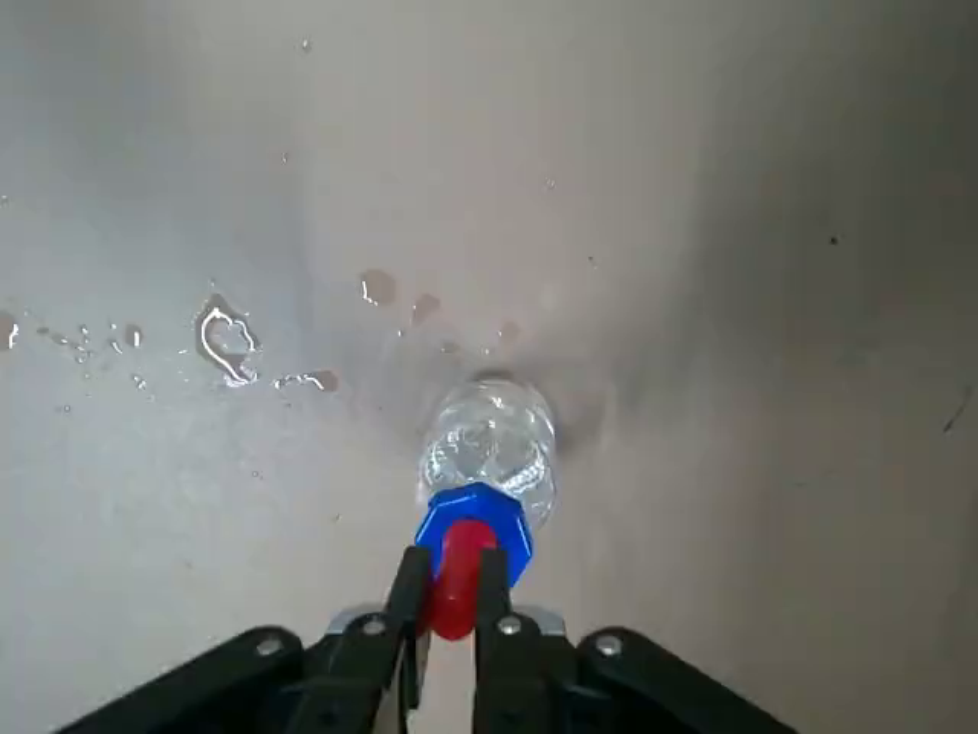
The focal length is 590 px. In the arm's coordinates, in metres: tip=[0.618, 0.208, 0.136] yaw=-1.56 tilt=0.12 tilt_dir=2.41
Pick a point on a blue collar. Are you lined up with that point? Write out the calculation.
Blue collar: pixel (506, 517)
Going straight down, the gripper lands at: (458, 576)
Gap right in the image ≈ 0.011 m
Gap up in the image ≈ 0.007 m
Image right, in the arm's axes = (cos(yaw), sin(yaw)) = (cos(-1.56), sin(-1.56)) = (0.011, -1.000)
Image up, in the arm's axes = (-sin(yaw), cos(yaw)) = (1.000, 0.011)
Move = gap right * image right + gap up * image up = 0.011 * (0.011, -1.000) + 0.007 * (1.000, 0.011) = (0.007, -0.011) m
Target = tip + move = (0.618, 0.208) + (0.007, -0.011) = (0.625, 0.197) m
Length of the move = sqrt(0.007^2 + (-0.011)^2) = 0.013 m
Lined up (within 0.02 m)? 0.013 < 0.02, so yes
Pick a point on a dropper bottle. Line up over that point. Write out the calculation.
Dropper bottle: pixel (486, 441)
Going straight down, the gripper lands at: (458, 576)
Gap right in the image ≈ 0.001 m
Gap up in the image ≈ 0.015 m
Image right, in the arm's axes = (cos(yaw), sin(yaw)) = (cos(-1.56), sin(-1.56)) = (0.011, -1.000)
Image up, in the arm's axes = (-sin(yaw), cos(yaw)) = (1.000, 0.011)
Move = gap right * image right + gap up * image up = 0.001 * (0.011, -1.000) + 0.015 * (1.000, 0.011) = (0.015, -0.001) m
Target = tip + move = (0.618, 0.208) + (0.015, -0.001) = (0.633, 0.207) m
Length of the move = sqrt(0.015^2 + (-0.001)^2) = 0.015 m
Already lined up (within 0.02 m)? 0.015 < 0.02, so yes
